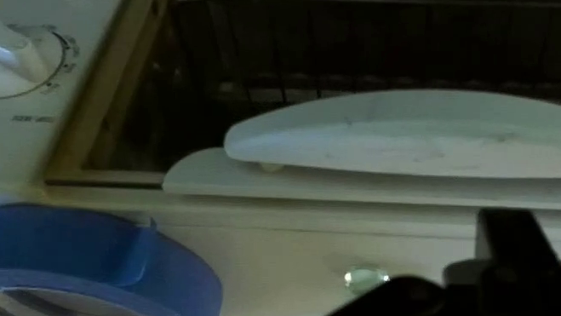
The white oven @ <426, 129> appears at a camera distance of 7.4 inches.
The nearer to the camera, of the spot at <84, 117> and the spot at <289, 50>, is the spot at <84, 117>.
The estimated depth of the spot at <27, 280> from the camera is 9.0 inches.
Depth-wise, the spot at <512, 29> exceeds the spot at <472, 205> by 4.2 inches.
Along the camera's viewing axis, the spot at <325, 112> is 7.9 inches out.
